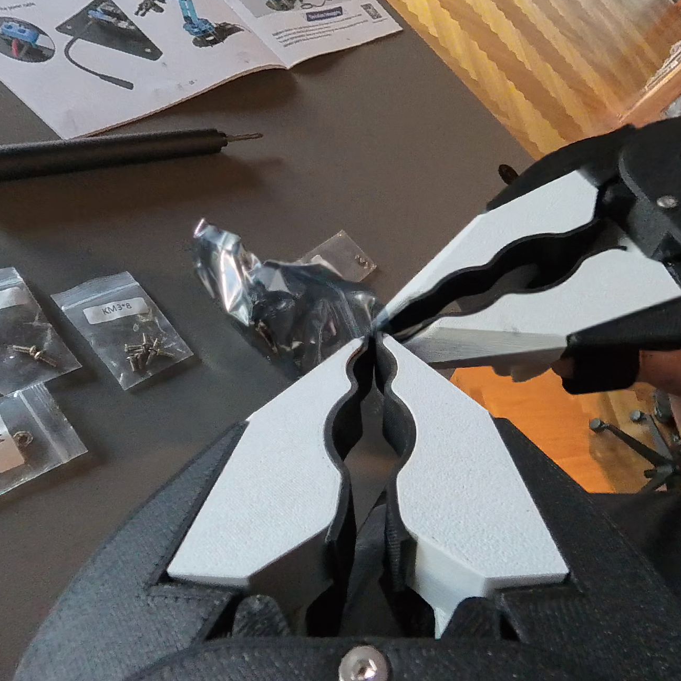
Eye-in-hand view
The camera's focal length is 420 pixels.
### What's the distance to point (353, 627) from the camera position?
Close to 21.3 cm.

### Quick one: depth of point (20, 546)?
Close to 18.7 cm.

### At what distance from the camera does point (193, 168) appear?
Approximately 31.5 cm.

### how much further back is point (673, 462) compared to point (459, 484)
By about 173.7 cm.

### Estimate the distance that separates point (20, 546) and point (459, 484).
20.4 cm

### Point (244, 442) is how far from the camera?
Roughly 9.0 cm.

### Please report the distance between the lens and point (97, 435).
I'd say 21.7 cm.

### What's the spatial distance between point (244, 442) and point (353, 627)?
That's roughly 18.3 cm.

